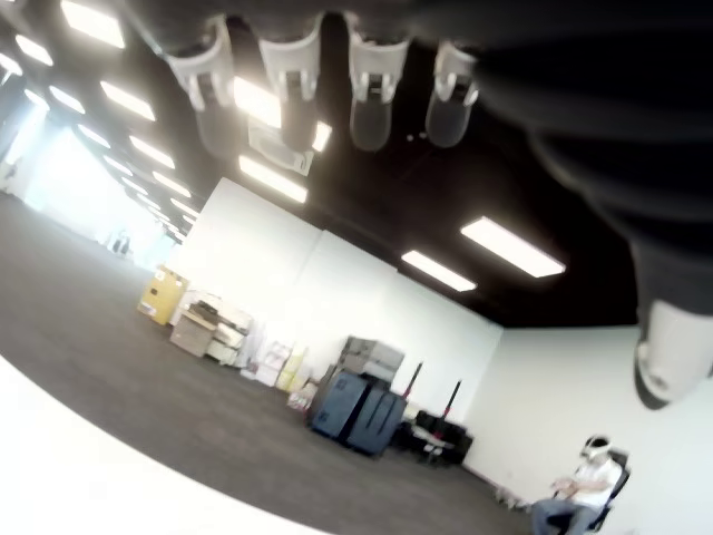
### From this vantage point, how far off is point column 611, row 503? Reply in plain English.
In this image, the depth of point column 611, row 503 is roughly 343.7 centimetres.

